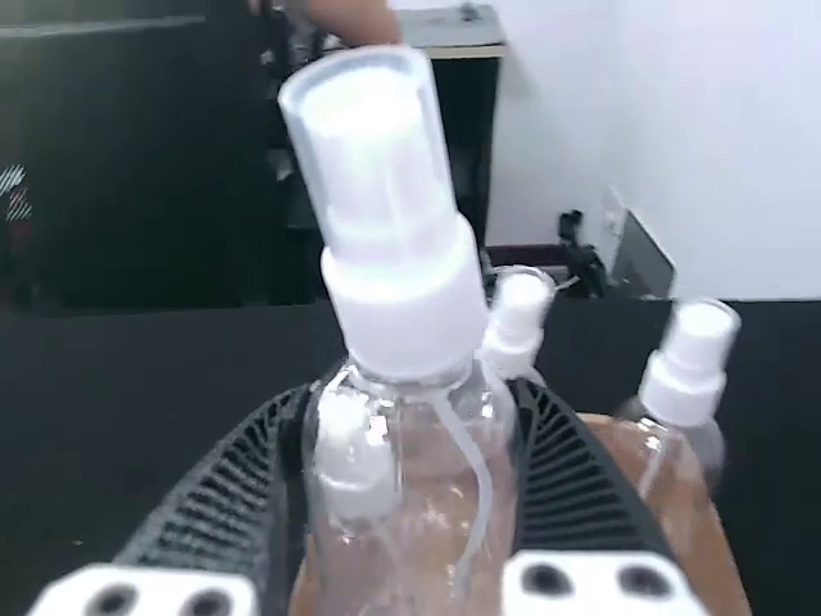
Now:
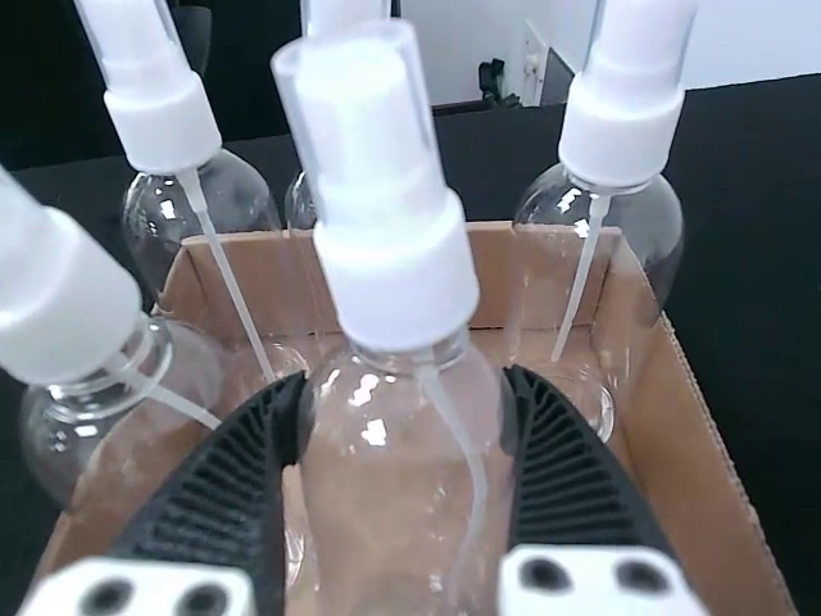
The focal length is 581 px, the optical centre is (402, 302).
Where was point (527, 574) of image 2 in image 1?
on the gripper
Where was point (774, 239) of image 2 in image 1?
[805, 449]
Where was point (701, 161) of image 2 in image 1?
[750, 372]
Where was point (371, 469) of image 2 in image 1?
hidden
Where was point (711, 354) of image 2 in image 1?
[746, 538]
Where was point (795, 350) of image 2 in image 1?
[813, 545]
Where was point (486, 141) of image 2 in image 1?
[573, 327]
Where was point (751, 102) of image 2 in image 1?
[796, 326]
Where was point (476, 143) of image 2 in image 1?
[565, 326]
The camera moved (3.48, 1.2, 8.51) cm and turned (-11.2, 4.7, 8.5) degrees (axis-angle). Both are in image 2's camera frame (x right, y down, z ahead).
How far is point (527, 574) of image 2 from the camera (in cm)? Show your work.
Match in image 1: it moves with the camera, so can't triangulate
Depth ~ 7.8 cm
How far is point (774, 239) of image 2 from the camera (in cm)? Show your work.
Match in image 1: (805, 449)
Lens distortion: small
Corrected for the turn = (805, 449) rotated by (11.2, -4.7, -8.5) degrees = (739, 275)
Shift in y = 275 - 239 = 36 px
Pixels from centre = 275 - 302 = -27 px
Depth = (focal length * move down - pixels from centre * move ahead) / shift = (581 * 1.2 - (-27) * 8.51) / 36 = (697.2 - (-229.77)) / 36 = 926.97 / 36 = 25.7 cm
